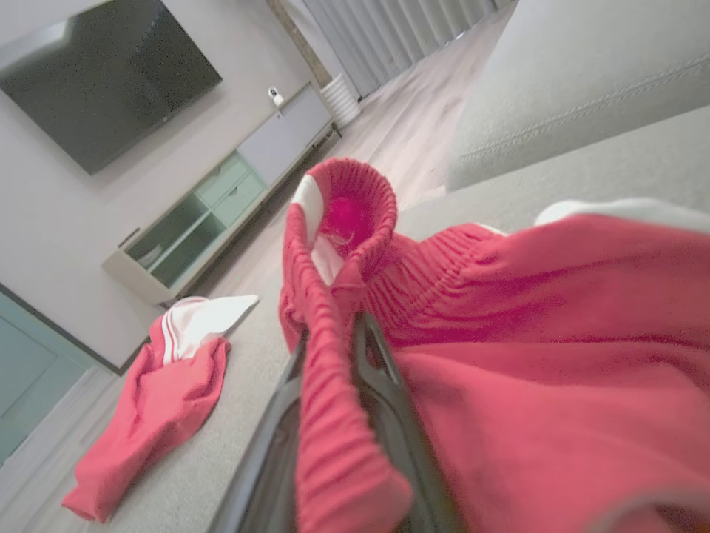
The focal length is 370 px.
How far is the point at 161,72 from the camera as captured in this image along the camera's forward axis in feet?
7.765

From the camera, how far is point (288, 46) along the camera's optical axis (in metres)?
3.287

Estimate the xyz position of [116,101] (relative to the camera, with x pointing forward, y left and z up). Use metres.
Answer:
(2.146, 1.415, 0.983)

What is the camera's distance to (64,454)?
161.8 centimetres

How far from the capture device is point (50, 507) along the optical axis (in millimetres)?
1286

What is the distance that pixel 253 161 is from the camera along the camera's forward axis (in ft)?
8.020

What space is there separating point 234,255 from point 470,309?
7.935 ft

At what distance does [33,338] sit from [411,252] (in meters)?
3.433

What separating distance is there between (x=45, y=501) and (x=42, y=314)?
2.989ft

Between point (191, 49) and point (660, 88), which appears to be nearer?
point (660, 88)

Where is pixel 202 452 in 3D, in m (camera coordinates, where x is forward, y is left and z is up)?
(0.265, 0.118, -0.144)

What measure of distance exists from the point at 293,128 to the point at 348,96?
803mm

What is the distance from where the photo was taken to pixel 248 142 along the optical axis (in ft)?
7.996

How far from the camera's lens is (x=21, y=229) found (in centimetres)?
178.2

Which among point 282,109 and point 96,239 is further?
point 282,109

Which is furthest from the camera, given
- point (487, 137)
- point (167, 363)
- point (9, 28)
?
point (9, 28)

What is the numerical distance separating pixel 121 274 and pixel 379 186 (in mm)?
2248

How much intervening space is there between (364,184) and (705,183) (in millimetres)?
166

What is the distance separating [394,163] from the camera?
1.765 meters

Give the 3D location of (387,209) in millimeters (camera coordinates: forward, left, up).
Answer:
(126, -11, 19)

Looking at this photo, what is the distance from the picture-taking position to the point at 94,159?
2013 mm

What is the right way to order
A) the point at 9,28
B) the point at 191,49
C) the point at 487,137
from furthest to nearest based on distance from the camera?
the point at 191,49 → the point at 9,28 → the point at 487,137
